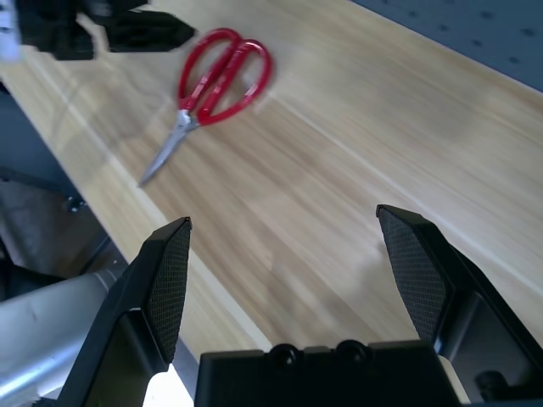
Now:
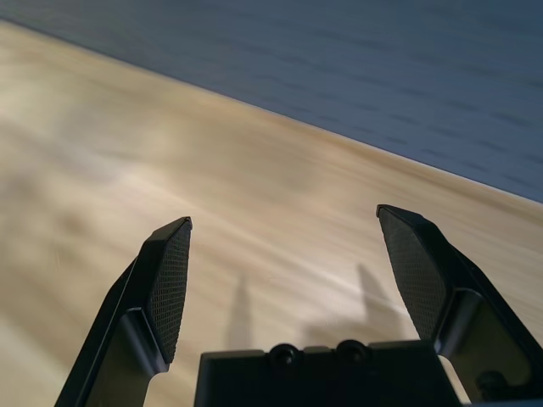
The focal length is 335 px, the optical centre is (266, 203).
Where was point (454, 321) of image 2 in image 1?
on the gripper
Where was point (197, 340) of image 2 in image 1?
[320, 269]
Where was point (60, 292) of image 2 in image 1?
[210, 197]
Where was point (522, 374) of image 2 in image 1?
on the gripper
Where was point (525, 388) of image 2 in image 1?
on the gripper
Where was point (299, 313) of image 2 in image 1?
hidden
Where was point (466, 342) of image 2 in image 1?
on the gripper
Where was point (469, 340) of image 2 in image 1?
on the gripper
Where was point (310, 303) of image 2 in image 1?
hidden
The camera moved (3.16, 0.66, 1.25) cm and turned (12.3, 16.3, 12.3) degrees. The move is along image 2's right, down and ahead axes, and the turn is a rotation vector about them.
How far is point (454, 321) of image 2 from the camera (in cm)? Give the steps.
In image 1: it moves with the camera, so can't triangulate
Depth by eye ≈ 8.2 cm
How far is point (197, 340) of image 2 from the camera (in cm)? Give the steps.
In image 1: (320, 269)
Lens distortion: small
Without the rotation = (320, 269) rotated by (-12.3, -16.3, -12.3) degrees = (246, 343)
Shift in x = 246 - 197 = 49 px
Pixels from centre = 246 - 266 = -20 px
Depth = (focal length * move right - pixels from centre * move ahead) / shift = (335 * 3.16 - (-20) * 1.25) / 49 = (1058.6 - (-25)) / 49 = 1083.6 / 49 = 22.1 cm
